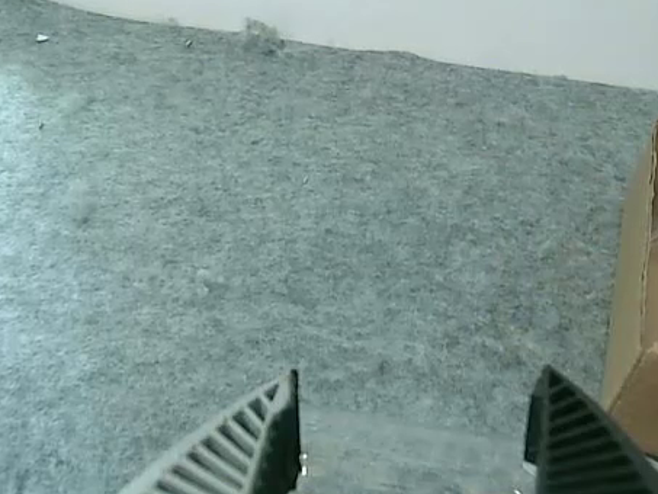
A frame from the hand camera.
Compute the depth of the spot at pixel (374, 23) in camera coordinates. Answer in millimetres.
about 466 mm

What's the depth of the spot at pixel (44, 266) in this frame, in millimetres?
about 315 mm

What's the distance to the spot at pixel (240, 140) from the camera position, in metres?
about 0.394 m

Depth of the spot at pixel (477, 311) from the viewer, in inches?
about 11.3 in

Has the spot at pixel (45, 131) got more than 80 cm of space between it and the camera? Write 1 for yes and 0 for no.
0

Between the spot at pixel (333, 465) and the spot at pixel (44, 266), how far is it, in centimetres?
about 17.2 cm

